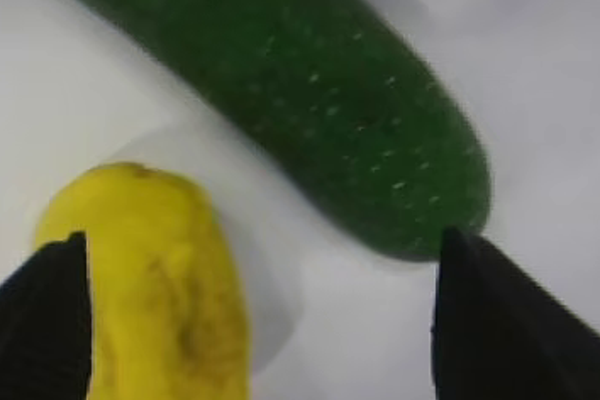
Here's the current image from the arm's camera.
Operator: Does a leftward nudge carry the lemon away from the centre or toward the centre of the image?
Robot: away from the centre
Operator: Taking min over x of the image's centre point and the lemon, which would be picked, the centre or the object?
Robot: the object
